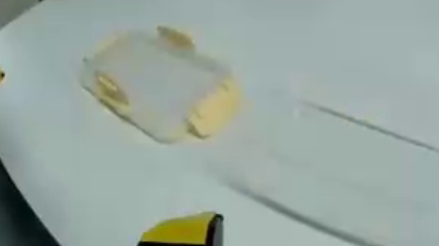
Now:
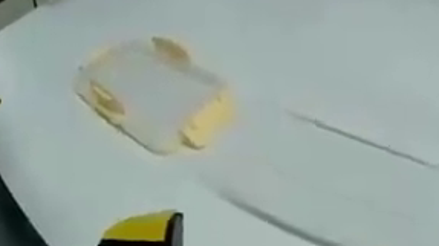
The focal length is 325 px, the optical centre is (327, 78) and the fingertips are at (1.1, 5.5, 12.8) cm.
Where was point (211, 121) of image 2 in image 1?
[218, 110]
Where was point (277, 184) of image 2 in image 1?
[285, 171]
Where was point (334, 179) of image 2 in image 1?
[342, 166]
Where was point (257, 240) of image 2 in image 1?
[266, 229]
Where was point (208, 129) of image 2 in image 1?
[214, 117]
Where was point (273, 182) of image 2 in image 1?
[280, 170]
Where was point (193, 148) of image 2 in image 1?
[198, 137]
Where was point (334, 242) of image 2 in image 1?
[344, 231]
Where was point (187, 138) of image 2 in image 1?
[193, 126]
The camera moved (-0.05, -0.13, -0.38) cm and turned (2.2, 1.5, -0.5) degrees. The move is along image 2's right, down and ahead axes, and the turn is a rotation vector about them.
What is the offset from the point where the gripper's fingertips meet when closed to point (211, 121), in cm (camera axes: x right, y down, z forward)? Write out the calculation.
In image 1: (218, 110)
Lens distortion: small
Without the rotation = (218, 110) rotated by (-2.2, -1.5, 0.5) degrees = (208, 122)
Shift in x = 208 - 211 = -3 px, too small to triangulate
Depth by eye: about 28.0 cm
Right of the camera: about -10.5 cm
Down from the camera: about 3.9 cm
From the fingertips = (right, down, depth) - fingertips = (-10.5, 3.9, 28.0) - (1.1, 5.5, 12.8) = (-11.6, -1.6, 15.2) cm
Between the fingers? no
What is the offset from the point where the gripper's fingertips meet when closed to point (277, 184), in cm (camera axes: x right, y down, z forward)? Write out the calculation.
In image 1: (285, 171)
Lens distortion: small
Without the rotation = (285, 171) rotated by (-2.2, -1.5, 0.5) degrees = (275, 185)
Shift in x = 275 - 277 = -2 px, too small to triangulate
Depth by eye: about 24.4 cm
Right of the camera: about -3.9 cm
Down from the camera: about 8.3 cm
From the fingertips = (right, down, depth) - fingertips = (-3.9, 8.3, 24.4) - (1.1, 5.5, 12.8) = (-5.0, 2.8, 11.6) cm
Between the fingers? no
